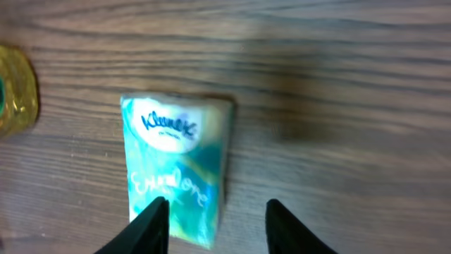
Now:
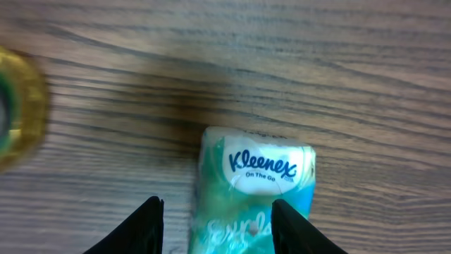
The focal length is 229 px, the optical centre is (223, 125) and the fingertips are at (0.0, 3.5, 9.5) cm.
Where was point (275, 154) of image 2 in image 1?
[176, 113]
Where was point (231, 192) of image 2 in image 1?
[146, 149]
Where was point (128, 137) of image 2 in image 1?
[91, 105]
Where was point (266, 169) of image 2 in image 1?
[171, 128]
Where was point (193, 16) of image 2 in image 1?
out of view
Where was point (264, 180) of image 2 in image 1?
[172, 138]
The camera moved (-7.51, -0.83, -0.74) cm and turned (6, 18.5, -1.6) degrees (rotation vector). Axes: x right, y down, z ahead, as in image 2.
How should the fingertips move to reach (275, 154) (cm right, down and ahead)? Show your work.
Match in image 1: (176, 113)
Lens distortion: small
Corrected for the turn = (176, 113) rotated by (-6, -18.5, 1.6) degrees = (90, 135)
Disparity in x = 90 - 275 = -185 px
Pixels from centre = 90 - 223 = -133 px
Depth = (focal length * move right - pixels from centre * move ahead) / disparity = (229 * (-7.51) - (-133) * (-0.74)) / (-185) = (-1719.79 - 98.42) / (-185) = -1818.21 / (-185) = 9.8 cm
Right of the camera = (x - centre x) * depth / focal length = (275 - 223) * 9.8 / 229 = 2.2 cm
Down from the camera = (y - centre y) * depth / focal length = (154 - 125) * 9.8 / 229 = 1.2 cm
Offset = (right, down, depth) - fingertips = (2.2, 1.2, 9.8) - (0.0, 3.5, 9.5) = (2.2, -2.3, 0.3) cm
Between the fingers? no
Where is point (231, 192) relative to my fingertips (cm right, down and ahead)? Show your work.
Match in image 1: (146, 149)
Lens distortion: small
Corrected for the turn = (146, 149) rotated by (-6, -18.5, 1.6) degrees = (46, 177)
Disparity in x = 46 - 231 = -185 px
Pixels from centre = 46 - 223 = -177 px
Depth = (focal length * move right - pixels from centre * move ahead) / disparity = (229 * (-7.51) - (-177) * (-0.74)) / (-185) = (-1719.79 - 130.98) / (-185) = -1850.77 / (-185) = 10.0 cm
Right of the camera = (x - centre x) * depth / focal length = (231 - 223) * 10.0 / 229 = 0.3 cm
Down from the camera = (y - centre y) * depth / focal length = (192 - 125) * 10.0 / 229 = 2.9 cm
Offset = (right, down, depth) - fingertips = (0.3, 2.9, 10.0) - (0.0, 3.5, 9.5) = (0.3, -0.6, 0.5) cm
Between the fingers? maybe
